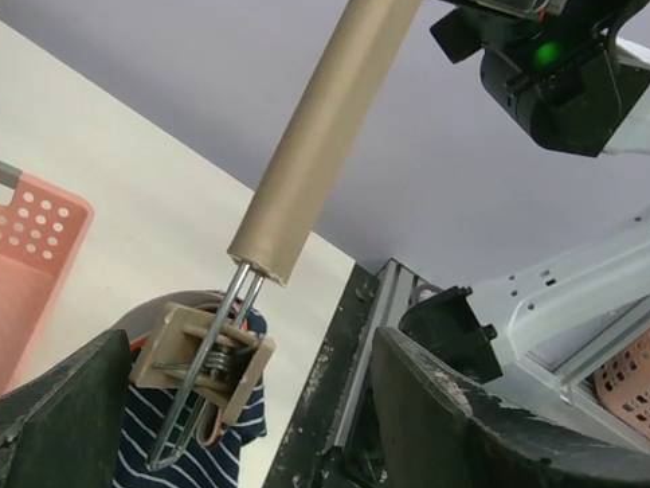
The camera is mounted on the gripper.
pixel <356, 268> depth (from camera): 81 centimeters.
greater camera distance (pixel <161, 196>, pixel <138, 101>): Pixel <138, 101>.
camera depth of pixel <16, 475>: 7 centimeters.
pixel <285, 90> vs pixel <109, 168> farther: Pixel <285, 90>.
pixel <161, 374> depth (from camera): 13 centimeters.
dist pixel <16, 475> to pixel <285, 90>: 76 centimeters.
